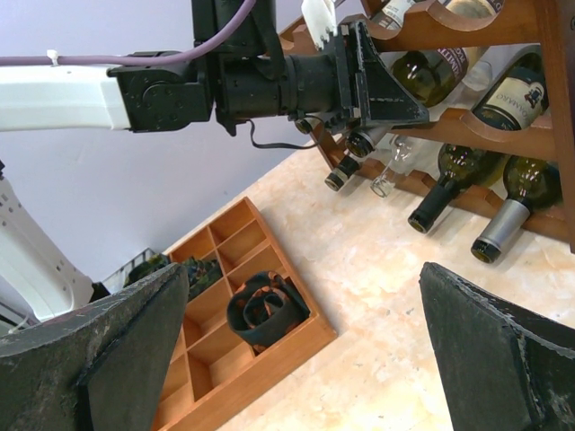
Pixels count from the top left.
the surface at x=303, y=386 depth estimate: 0.436 m.
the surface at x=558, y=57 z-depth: 0.249 m.
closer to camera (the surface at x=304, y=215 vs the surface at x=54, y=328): The surface at x=54, y=328.
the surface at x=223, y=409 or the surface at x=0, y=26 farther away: The surface at x=0, y=26.
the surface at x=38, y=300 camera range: 0.501 m.
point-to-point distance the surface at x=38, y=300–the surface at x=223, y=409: 0.269 m.
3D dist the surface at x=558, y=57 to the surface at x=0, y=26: 0.781 m.
